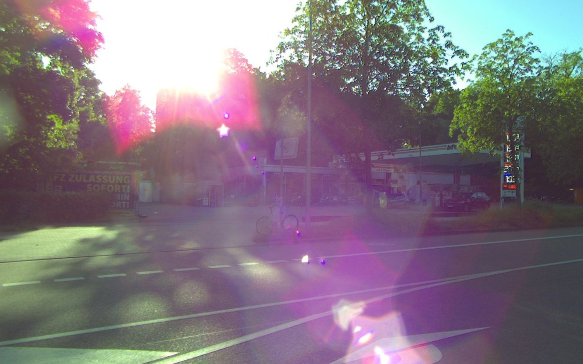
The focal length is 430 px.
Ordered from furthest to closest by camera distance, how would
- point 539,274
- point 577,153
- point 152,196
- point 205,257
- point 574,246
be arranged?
1. point 152,196
2. point 577,153
3. point 574,246
4. point 205,257
5. point 539,274

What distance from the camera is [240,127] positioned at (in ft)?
192

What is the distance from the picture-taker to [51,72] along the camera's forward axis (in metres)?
19.7

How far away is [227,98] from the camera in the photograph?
62617 millimetres

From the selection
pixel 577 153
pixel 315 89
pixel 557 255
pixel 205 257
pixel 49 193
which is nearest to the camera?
pixel 205 257

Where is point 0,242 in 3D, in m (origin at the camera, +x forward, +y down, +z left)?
(11.13, 1.55, 7.80)

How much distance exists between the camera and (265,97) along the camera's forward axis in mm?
61233

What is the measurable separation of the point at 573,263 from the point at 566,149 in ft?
68.6

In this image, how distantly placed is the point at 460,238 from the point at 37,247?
12.2 meters

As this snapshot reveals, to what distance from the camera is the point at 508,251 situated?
10.8 meters

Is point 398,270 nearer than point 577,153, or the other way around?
point 398,270

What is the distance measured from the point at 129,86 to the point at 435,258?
50.0m

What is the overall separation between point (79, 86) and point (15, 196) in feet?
19.6

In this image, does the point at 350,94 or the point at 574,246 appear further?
the point at 350,94

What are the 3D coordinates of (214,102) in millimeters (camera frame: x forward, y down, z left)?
(60046, -10838, 10917)

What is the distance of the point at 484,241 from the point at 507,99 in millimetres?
10409

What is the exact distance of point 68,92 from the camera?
806 inches

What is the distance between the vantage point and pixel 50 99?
1846 centimetres

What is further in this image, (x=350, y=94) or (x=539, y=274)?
(x=350, y=94)

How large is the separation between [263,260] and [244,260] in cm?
42

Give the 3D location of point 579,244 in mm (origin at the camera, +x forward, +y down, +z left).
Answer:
(12267, 1652, -7940)

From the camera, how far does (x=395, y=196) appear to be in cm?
4292

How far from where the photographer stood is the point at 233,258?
9.40 metres
